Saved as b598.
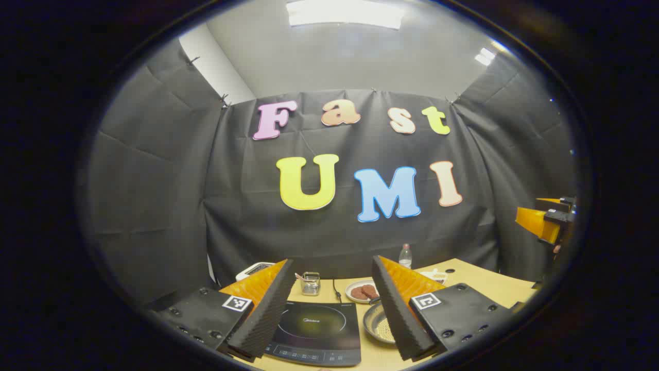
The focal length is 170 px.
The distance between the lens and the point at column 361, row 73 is 183.2 cm.
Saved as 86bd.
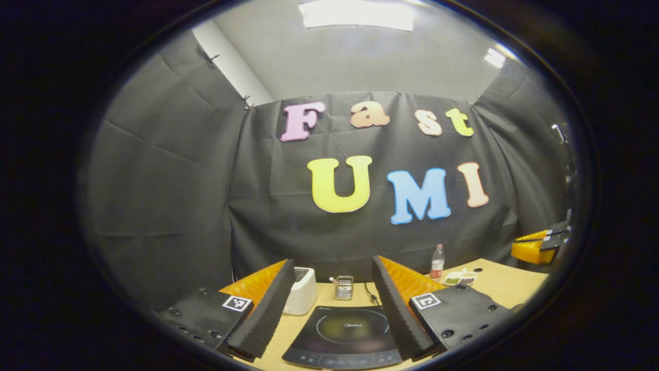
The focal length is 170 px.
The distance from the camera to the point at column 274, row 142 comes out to 101.2 cm.
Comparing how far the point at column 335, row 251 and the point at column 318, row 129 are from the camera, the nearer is the point at column 335, row 251.
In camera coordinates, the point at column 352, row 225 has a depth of 83.7 cm.
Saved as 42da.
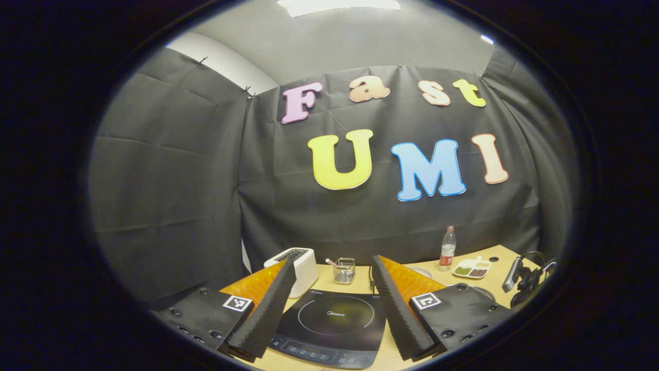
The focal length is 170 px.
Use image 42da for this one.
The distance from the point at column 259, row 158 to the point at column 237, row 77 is 151.1 cm.
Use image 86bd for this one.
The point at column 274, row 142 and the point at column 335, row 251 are 84.5 cm apart.
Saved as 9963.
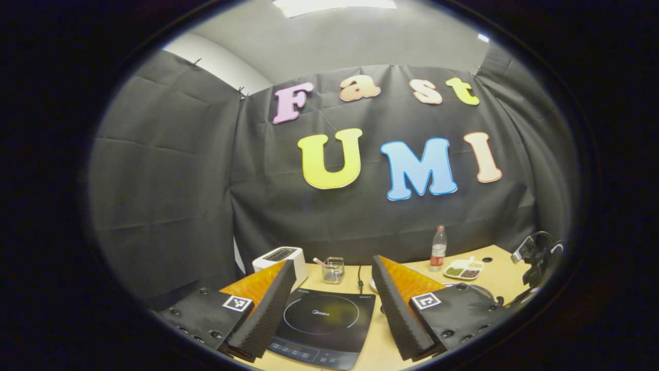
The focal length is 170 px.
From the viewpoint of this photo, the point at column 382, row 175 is 77.9 cm away.
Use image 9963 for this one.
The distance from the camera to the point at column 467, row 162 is 64.9 cm.
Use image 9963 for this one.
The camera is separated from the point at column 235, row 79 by 135.6 cm.
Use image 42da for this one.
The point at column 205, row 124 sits 75.5 cm from the camera.
